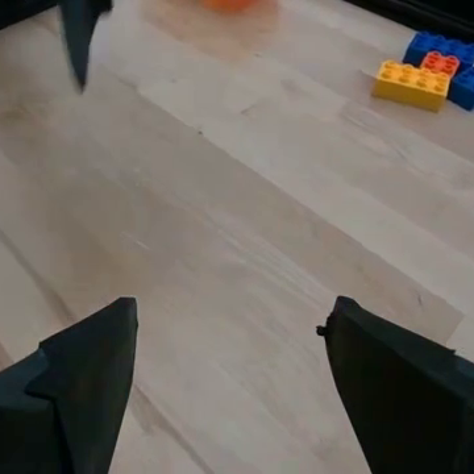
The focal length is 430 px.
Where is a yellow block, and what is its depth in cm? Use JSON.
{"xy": [414, 86], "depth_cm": 39.7}
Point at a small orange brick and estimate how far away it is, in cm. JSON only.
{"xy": [437, 63], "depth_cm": 41.2}
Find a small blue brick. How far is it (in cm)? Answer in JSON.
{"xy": [473, 87], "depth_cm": 39.4}
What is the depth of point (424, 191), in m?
0.347
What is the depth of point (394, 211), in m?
0.336
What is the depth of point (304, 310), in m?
0.289
